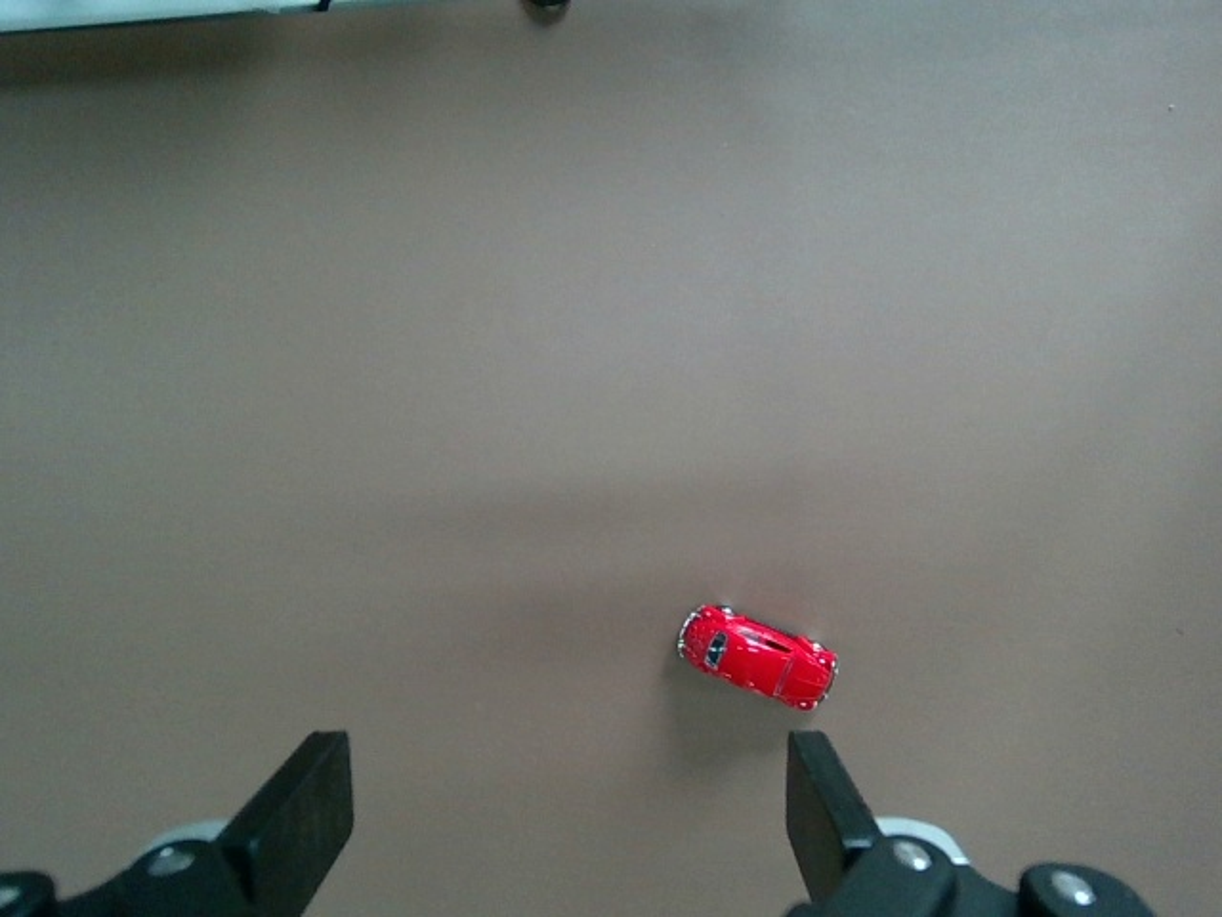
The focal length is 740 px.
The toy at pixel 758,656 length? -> Approximately 0.108 m.
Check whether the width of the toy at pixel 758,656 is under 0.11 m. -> Yes.
